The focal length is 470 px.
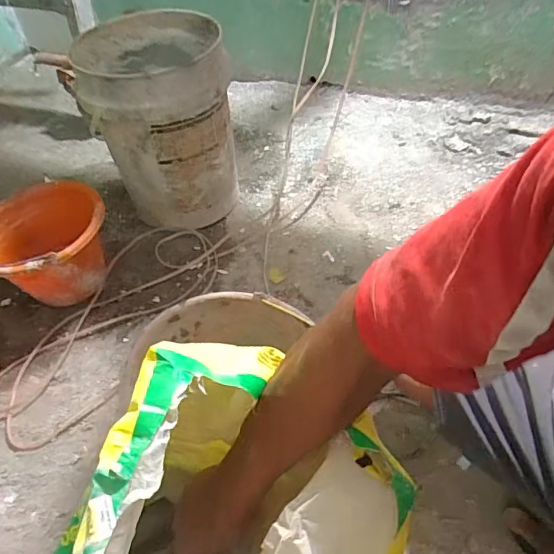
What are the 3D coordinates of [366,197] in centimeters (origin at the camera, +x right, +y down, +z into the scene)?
(22.0, -19.4, 117.9)

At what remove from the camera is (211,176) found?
104.5cm

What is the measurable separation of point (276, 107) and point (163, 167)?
0.643m

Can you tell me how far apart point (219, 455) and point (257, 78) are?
1.395m

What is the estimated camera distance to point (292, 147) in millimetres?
1335

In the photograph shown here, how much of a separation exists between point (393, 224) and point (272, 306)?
0.508 meters

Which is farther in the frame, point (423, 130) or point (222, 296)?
point (423, 130)

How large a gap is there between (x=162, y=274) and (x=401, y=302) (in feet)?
2.621

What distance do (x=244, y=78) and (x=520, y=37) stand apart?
2.657ft

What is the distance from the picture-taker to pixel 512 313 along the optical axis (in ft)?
0.798

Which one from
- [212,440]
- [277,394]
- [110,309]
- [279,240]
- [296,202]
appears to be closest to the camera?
[277,394]

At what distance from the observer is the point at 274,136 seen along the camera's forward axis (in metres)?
1.381

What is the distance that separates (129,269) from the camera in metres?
1.013

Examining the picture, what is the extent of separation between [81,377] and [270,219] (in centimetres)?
54.0

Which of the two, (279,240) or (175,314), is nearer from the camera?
(175,314)

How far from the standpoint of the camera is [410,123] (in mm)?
1383

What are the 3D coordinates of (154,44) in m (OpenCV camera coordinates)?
(-0.253, -0.476, 1.003)

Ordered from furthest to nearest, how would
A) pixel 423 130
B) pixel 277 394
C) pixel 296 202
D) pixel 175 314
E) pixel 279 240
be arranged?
1. pixel 423 130
2. pixel 296 202
3. pixel 279 240
4. pixel 175 314
5. pixel 277 394

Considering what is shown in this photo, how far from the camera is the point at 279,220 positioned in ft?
3.689

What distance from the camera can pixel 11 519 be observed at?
700mm

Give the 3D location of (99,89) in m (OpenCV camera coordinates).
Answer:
(-0.320, -0.334, 0.871)

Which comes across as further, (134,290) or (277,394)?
(134,290)

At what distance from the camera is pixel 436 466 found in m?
0.717
